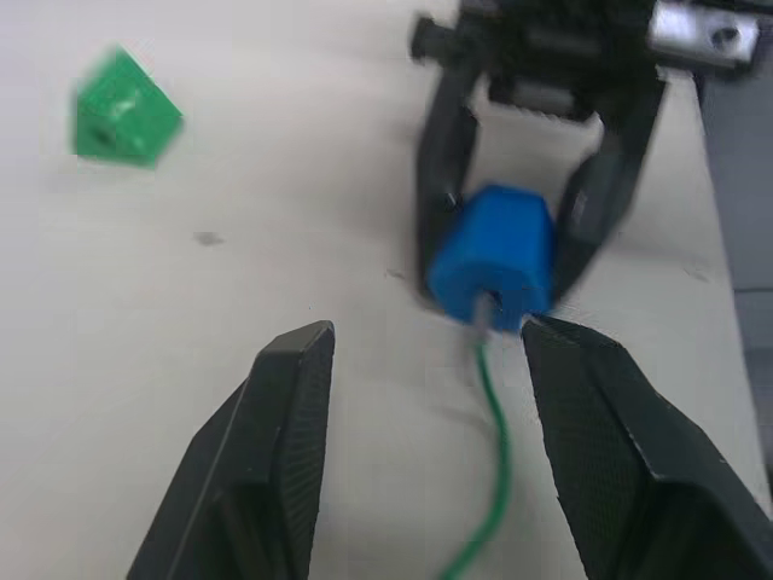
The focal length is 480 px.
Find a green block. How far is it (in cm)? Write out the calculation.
Location: (127, 120)
Edge pixels: (86, 156), (156, 86)
Apparent span = sqrt((156 - 86)**2 + (156 - 86)**2) = 99 px
Real span ~ 3.7 cm
Depth = focal length * real span / apparent span = 480 * 3.7 / 99 = 17.9 cm
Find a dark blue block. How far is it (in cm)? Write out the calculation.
Location: (498, 250)
Edge pixels: (443, 244), (549, 268)
Apparent span = sqrt((549 - 443)**2 + (268 - 244)**2) = 109 px
Real span ~ 2.8 cm
Depth = focal length * real span / apparent span = 480 * 2.8 / 109 = 12.3 cm
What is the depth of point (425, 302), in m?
0.140
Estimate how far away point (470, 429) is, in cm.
11.5
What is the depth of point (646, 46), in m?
0.114
